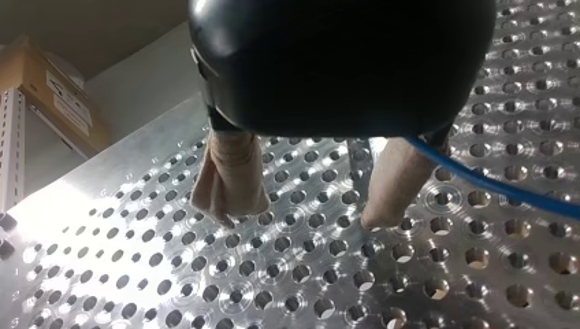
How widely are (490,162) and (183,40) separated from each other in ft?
6.95

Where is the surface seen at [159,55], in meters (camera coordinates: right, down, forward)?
(-0.675, -0.607, 2.079)

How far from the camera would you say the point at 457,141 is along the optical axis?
20.2 centimetres

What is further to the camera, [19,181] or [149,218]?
[19,181]

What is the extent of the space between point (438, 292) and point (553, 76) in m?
0.13

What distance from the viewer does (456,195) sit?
18.3 cm

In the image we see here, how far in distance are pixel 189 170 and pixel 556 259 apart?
19.9cm

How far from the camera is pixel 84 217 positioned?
26.8cm

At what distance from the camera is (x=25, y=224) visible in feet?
0.94

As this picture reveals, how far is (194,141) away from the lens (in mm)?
281

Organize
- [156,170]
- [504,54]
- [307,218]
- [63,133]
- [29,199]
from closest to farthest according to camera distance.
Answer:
1. [307,218]
2. [504,54]
3. [156,170]
4. [29,199]
5. [63,133]

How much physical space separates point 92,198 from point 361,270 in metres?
0.20

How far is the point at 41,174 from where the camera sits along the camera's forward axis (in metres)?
1.35

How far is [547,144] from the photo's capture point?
0.18 metres

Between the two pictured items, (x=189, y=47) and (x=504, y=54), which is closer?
(x=504, y=54)

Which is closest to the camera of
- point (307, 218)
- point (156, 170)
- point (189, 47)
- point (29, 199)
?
point (307, 218)

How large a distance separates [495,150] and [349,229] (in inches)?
3.00

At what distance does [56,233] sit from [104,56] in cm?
218.7

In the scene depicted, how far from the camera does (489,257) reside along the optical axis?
160 mm

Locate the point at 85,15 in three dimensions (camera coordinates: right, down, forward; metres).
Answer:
(-1.027, -0.793, 2.048)

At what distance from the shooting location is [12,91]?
1.17m

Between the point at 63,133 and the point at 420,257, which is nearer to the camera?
the point at 420,257

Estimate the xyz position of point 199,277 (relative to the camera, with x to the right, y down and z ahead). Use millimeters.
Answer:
(-47, 49, 204)
